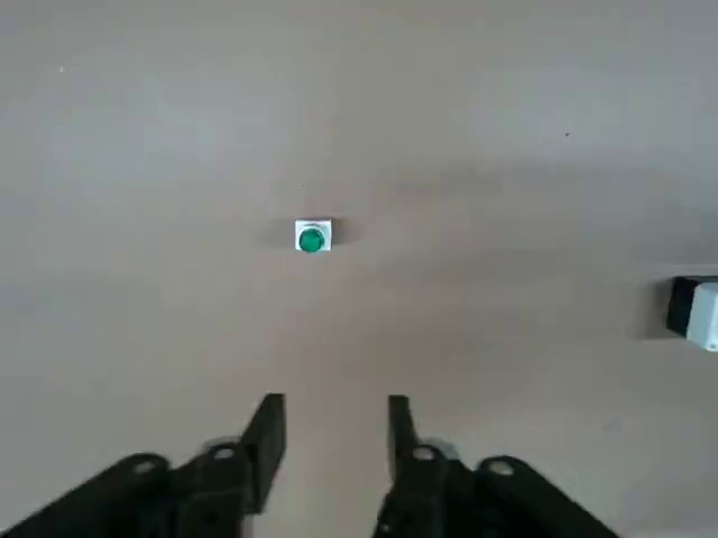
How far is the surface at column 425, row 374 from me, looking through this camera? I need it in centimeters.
54.1 cm

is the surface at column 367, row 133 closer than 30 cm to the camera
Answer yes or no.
no

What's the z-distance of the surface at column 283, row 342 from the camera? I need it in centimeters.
52.2 cm

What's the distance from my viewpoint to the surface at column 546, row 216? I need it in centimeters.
49.6 cm

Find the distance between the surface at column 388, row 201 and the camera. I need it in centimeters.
48.4 cm

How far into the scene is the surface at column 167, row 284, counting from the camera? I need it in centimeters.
49.7 cm

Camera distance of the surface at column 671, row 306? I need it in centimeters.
53.1 cm

